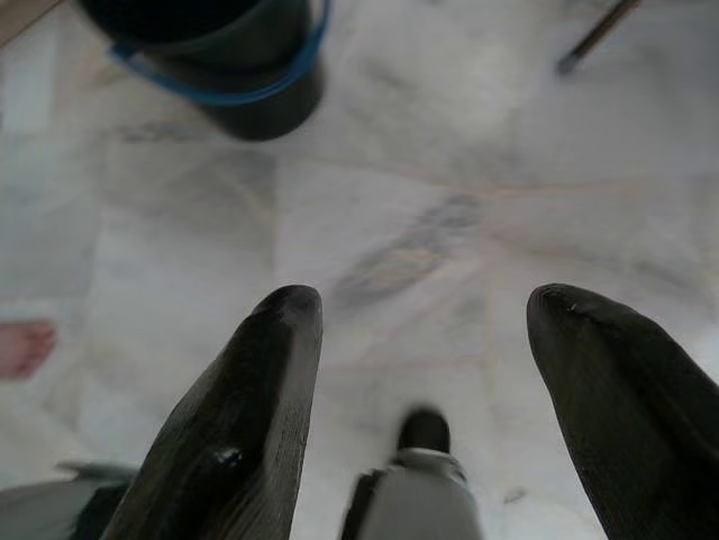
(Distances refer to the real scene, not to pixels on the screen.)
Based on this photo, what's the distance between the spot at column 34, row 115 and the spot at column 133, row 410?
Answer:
Close to 0.610 metres.
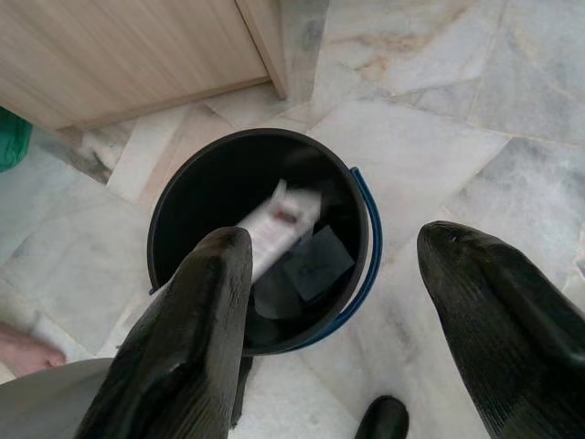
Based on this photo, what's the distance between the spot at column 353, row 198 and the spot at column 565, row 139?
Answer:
Close to 0.489 metres.
